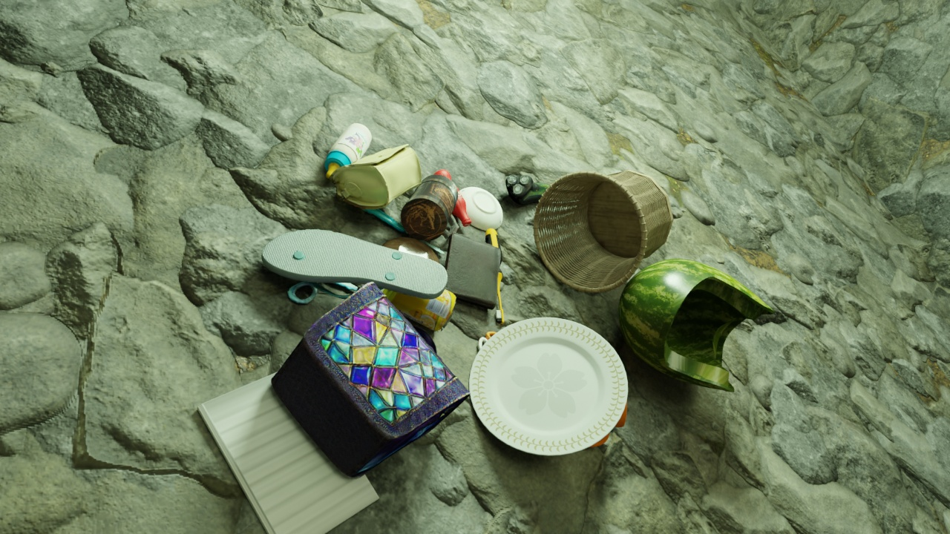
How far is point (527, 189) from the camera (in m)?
1.365
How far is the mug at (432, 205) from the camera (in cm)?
118.9
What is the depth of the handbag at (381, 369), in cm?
91.0
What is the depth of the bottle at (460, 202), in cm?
126.6
